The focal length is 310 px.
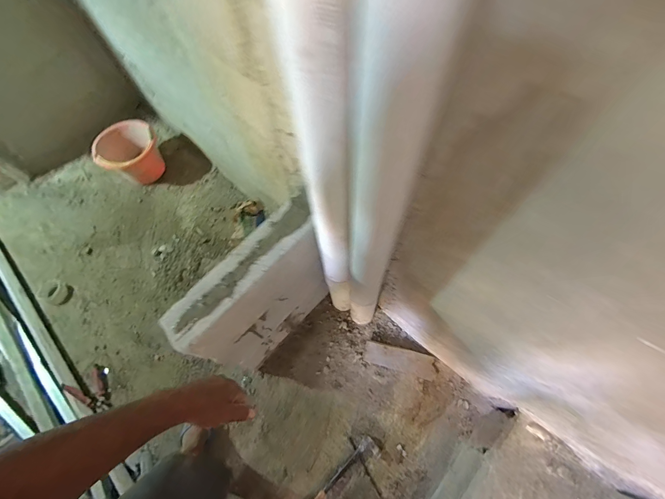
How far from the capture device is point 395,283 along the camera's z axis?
95.8 centimetres

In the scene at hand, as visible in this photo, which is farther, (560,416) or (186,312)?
(560,416)

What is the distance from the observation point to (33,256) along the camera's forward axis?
4.741 feet

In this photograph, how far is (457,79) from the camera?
30.0cm

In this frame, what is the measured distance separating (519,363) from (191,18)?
1081 millimetres

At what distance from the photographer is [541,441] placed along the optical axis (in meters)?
0.876

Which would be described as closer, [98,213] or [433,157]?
[433,157]

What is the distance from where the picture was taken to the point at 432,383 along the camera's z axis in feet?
3.810

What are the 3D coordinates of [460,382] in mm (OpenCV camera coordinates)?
(471, 490, 1153)

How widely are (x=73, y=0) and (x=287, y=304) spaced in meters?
1.562

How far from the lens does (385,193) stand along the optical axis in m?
0.443

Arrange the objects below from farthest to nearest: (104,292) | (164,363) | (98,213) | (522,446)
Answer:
1. (98,213)
2. (104,292)
3. (164,363)
4. (522,446)

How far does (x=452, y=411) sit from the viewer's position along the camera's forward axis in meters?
1.127

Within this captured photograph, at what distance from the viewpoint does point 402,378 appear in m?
1.169

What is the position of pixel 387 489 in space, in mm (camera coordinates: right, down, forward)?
(182, 798, 1040)

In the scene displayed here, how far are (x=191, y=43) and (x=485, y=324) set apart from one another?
99.5cm

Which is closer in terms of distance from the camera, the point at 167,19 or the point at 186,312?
the point at 186,312

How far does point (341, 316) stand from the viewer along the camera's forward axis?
1.275m

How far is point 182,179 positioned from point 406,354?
1.347 metres

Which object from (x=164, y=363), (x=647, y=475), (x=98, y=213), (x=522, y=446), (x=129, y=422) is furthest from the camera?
(x=98, y=213)

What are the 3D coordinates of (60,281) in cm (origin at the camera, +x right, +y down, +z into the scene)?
(-122.2, 14.2, 140.7)

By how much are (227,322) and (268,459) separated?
25.40 inches

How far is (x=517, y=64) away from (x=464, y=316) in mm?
593
